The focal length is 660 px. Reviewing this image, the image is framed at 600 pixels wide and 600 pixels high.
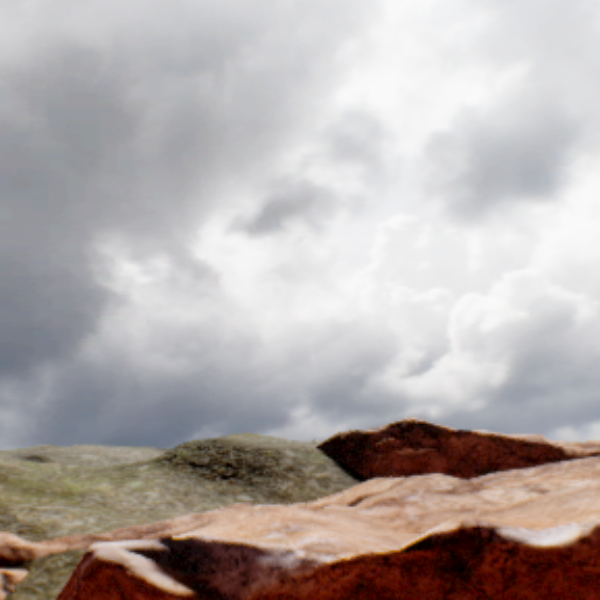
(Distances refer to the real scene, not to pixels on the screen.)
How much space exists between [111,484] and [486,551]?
45.4m

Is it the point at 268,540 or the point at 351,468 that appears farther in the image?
the point at 351,468

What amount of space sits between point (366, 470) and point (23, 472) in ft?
105

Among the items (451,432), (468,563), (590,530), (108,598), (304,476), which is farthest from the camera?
(451,432)

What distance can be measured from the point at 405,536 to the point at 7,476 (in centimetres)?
4463

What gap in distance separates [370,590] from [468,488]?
1216cm

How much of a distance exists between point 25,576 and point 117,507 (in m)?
16.4

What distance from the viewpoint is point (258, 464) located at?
60673 mm

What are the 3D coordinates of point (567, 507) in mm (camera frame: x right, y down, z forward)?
(8597, 6699, 22375)

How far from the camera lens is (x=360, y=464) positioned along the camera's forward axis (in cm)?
6586

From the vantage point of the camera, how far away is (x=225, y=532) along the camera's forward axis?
2077 cm

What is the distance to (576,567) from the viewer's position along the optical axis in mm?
16297

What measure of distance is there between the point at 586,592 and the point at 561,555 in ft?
3.17

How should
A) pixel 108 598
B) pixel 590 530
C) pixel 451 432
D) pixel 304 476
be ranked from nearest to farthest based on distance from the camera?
pixel 590 530
pixel 108 598
pixel 304 476
pixel 451 432

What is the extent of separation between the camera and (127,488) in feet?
181

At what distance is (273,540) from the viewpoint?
19.9 m

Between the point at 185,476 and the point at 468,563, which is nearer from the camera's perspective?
the point at 468,563

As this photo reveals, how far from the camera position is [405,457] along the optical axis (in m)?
64.5

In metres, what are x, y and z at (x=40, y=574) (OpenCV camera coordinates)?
(-13.01, 13.60, 33.11)

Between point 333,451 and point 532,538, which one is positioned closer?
point 532,538

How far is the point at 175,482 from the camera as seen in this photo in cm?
5785

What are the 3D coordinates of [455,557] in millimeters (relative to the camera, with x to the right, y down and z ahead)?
(3898, 6532, 17487)

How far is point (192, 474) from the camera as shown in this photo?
6101 centimetres
